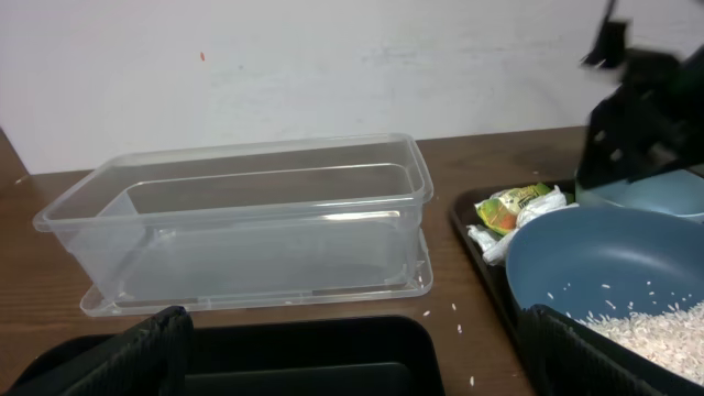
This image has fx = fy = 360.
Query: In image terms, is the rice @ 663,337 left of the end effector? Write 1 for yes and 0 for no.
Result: 0
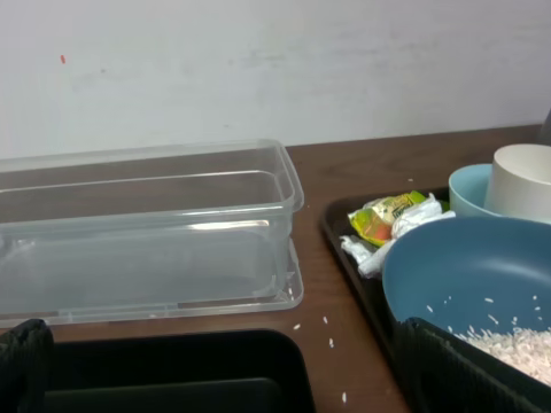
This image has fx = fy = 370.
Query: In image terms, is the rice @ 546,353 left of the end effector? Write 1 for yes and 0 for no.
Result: 0
